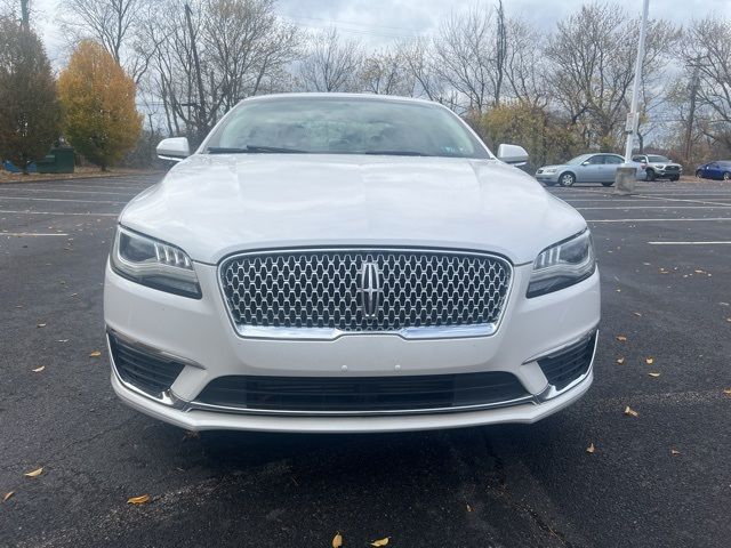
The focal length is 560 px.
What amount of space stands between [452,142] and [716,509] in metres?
2.40

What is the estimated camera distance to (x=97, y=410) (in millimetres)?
2824

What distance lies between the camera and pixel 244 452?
2438mm

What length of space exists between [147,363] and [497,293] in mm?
1312

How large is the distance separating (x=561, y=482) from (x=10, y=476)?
7.20 feet

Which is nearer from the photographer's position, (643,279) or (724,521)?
(724,521)

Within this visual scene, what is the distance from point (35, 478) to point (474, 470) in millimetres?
1755

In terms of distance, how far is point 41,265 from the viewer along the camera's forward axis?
628 centimetres

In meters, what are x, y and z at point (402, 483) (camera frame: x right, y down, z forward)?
(0.15, 0.83, 2.22)

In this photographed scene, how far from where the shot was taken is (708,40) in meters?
41.3

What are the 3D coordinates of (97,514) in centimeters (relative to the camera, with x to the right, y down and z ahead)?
(-96, 86, 202)

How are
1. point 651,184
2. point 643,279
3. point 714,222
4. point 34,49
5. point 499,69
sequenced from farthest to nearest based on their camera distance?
point 499,69 → point 651,184 → point 34,49 → point 714,222 → point 643,279

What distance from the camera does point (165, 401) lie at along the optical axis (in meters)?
2.06

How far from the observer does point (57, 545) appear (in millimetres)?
1862

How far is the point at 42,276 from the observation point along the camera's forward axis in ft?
18.8

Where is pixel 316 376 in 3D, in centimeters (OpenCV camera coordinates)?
(-16, 34, 189)

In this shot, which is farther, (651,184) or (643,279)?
(651,184)

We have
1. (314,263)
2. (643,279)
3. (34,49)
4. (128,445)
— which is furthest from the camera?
(34,49)

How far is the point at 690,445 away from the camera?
2.54 metres

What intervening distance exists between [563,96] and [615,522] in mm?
40895

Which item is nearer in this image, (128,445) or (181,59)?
(128,445)

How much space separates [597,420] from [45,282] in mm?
5093

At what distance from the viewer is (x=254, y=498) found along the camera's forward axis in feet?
6.95
